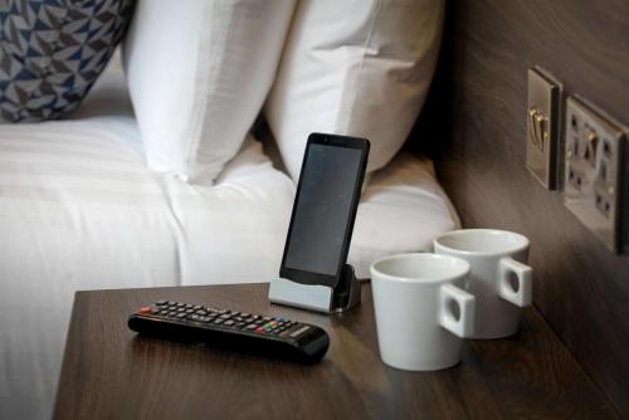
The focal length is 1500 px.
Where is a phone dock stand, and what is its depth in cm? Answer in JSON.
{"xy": [318, 293], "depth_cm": 127.8}
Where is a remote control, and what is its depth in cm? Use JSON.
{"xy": [232, 331], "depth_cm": 117.7}
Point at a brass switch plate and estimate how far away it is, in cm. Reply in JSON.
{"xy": [544, 127], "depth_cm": 118.3}
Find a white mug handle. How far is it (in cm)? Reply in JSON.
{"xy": [463, 311], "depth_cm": 107.9}
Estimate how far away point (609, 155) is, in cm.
103.2
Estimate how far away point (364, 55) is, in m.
1.507
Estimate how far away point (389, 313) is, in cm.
112.1
